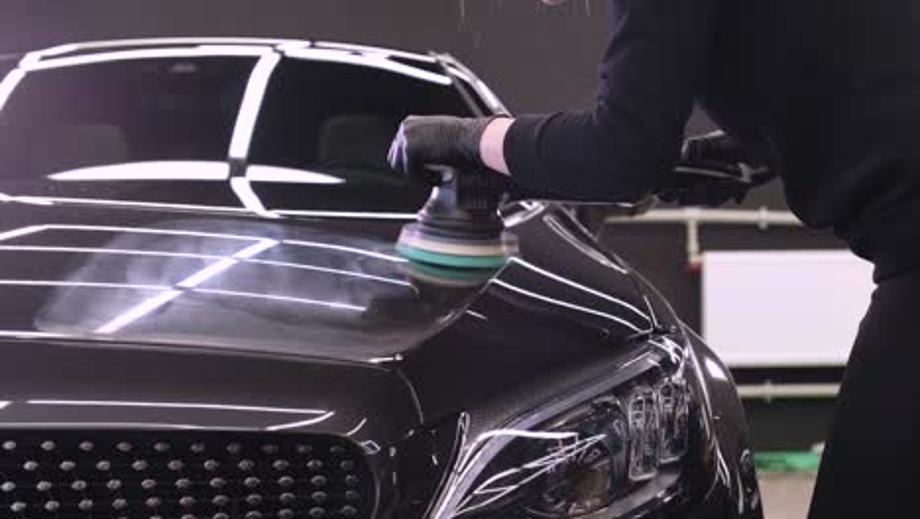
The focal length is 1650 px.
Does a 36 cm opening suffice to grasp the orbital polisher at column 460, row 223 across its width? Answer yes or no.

yes

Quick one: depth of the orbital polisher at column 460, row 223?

About 2342 mm.

